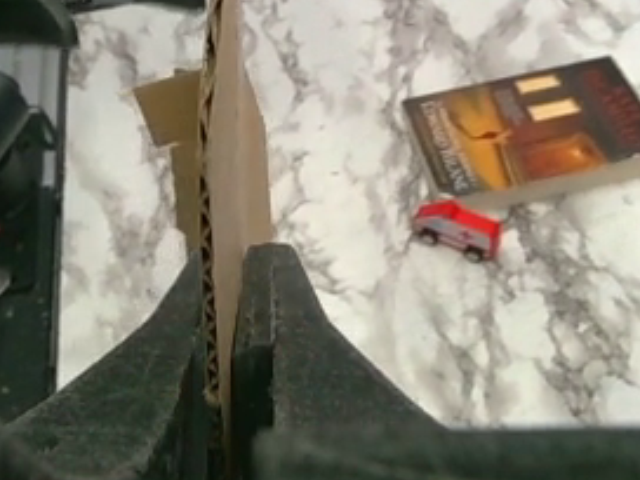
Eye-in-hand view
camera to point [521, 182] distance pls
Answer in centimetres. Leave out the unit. 75.9
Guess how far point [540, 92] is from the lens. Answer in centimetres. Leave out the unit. 81.7
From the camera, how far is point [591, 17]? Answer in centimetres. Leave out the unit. 88.8
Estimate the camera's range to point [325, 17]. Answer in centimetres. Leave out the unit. 92.1
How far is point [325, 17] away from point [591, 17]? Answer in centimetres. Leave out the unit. 26.0
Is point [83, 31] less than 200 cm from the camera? Yes.
